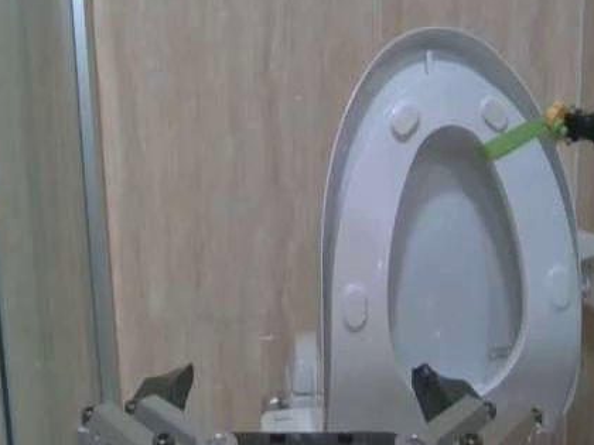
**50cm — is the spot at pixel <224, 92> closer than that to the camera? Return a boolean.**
False

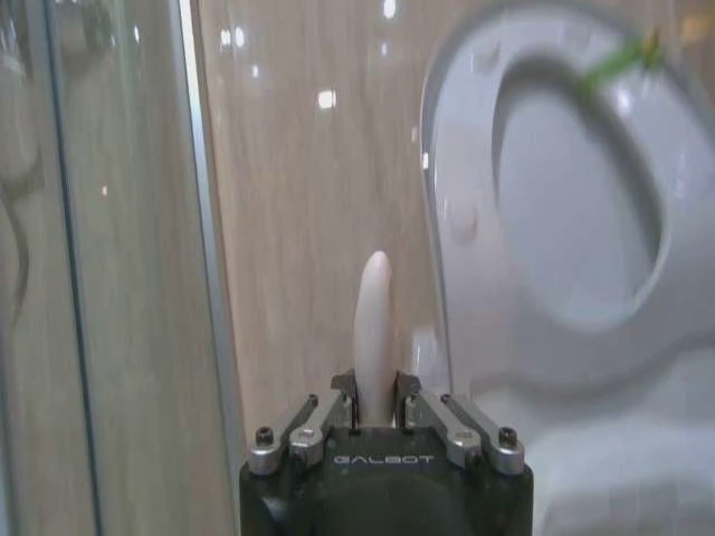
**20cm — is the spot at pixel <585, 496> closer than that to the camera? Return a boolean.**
False

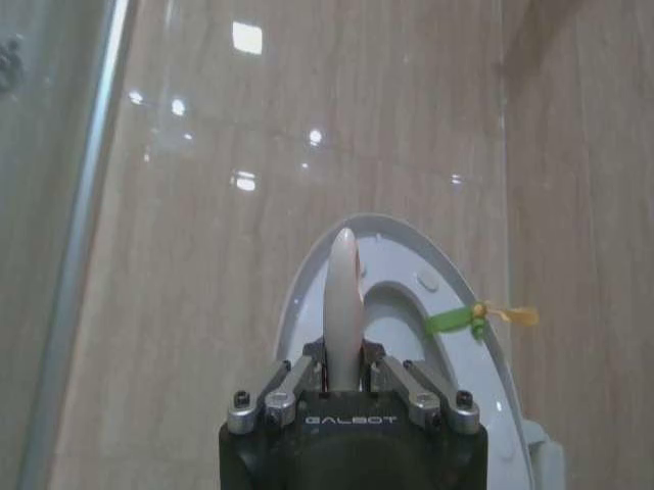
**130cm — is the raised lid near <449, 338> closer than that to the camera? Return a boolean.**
True

